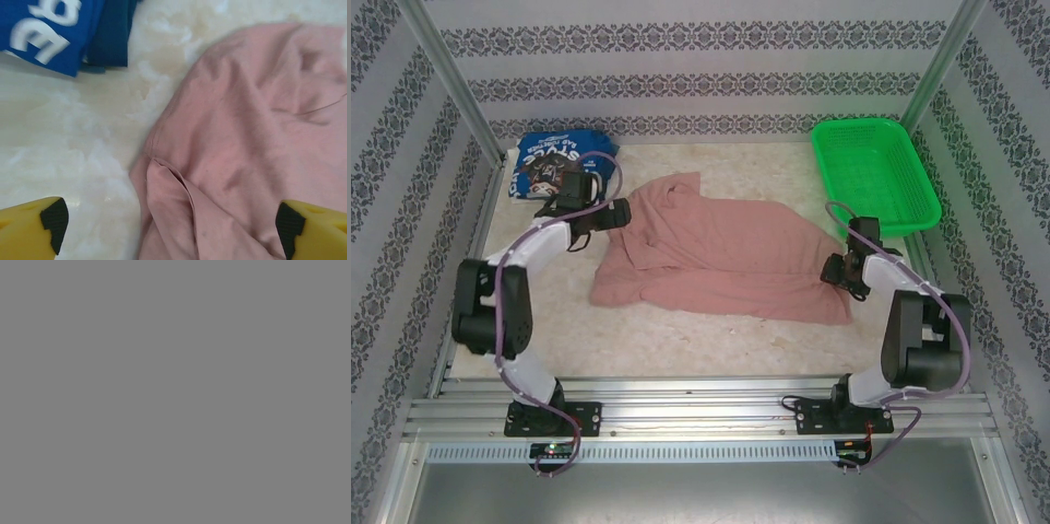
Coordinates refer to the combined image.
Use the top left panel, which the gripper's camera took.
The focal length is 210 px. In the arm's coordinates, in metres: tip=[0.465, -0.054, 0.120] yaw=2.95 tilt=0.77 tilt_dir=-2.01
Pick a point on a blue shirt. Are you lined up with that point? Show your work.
Blue shirt: at (54, 27)
Where the gripper would land if it went straight down: (145, 201)
Error right in the picture: about -0.076 m
Error up in the picture: about 0.120 m
Picture right, in the arm's axes = (cos(yaw), sin(yaw)) = (cos(2.95), sin(2.95)) = (-0.982, 0.190)
Picture up, in the arm's axes = (-sin(yaw), cos(yaw)) = (-0.190, -0.982)
Move = error right * picture right + error up * picture up = -0.076 * (-0.982, 0.190) + 0.120 * (-0.190, -0.982) = (0.052, -0.132) m
New position = tip + move = (0.465, -0.054) + (0.052, -0.132) = (0.517, -0.186) m
Distance to move = sqrt(0.052^2 + (-0.132)^2) = 0.142 m
Lined up (within 0.02 m)? 0.142 >= 0.02, so no
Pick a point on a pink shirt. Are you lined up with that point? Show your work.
Pink shirt: at (255, 124)
Where the gripper would land if it went straight down: (145, 201)
Error right in the picture: about 0.095 m
Error up in the picture: about 0.068 m
Picture right, in the arm's axes = (cos(yaw), sin(yaw)) = (cos(2.95), sin(2.95)) = (-0.982, 0.190)
Picture up, in the arm's axes = (-sin(yaw), cos(yaw)) = (-0.190, -0.982)
Move = error right * picture right + error up * picture up = 0.095 * (-0.982, 0.190) + 0.068 * (-0.190, -0.982) = (-0.106, -0.049) m
New position = tip + move = (0.465, -0.054) + (-0.106, -0.049) = (0.359, -0.103) m
Distance to move = sqrt((-0.106)^2 + (-0.049)^2) = 0.117 m
Lined up (within 0.02 m)? 0.117 >= 0.02, so no
